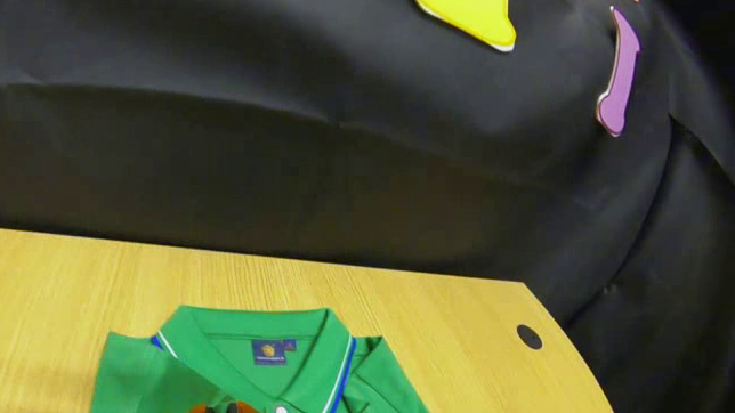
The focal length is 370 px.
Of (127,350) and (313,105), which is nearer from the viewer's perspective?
(127,350)

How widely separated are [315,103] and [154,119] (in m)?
0.138

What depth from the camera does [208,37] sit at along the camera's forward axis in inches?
9.75

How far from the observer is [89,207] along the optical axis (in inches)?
10.69

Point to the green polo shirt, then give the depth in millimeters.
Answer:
[226, 371], 214 millimeters

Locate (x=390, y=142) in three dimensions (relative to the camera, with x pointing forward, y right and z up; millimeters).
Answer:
(367, 27, 73)

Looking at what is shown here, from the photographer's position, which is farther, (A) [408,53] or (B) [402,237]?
(B) [402,237]

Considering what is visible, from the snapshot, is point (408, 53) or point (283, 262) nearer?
point (408, 53)

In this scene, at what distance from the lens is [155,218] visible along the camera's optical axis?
0.309 meters

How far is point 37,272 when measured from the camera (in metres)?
0.213

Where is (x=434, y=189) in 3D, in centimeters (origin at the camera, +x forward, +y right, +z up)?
(41.7, 7.8, 2.3)

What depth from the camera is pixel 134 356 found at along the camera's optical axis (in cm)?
18.5

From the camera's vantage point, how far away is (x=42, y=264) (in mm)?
224

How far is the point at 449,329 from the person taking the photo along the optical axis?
0.394 metres

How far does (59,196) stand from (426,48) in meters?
0.389

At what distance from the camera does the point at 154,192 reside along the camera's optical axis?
0.961 ft

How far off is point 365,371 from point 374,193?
0.210 meters

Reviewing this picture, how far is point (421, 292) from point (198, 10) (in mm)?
412
